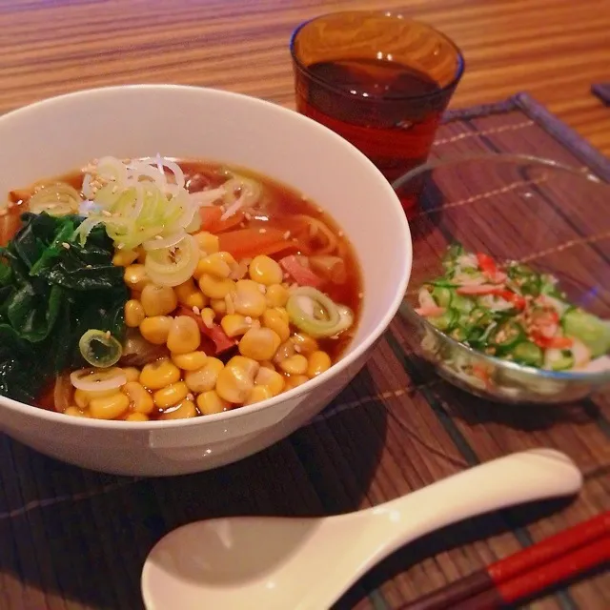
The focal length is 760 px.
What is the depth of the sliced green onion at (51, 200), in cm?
29.7
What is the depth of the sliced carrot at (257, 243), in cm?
31.1
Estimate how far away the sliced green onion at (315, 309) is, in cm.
28.3
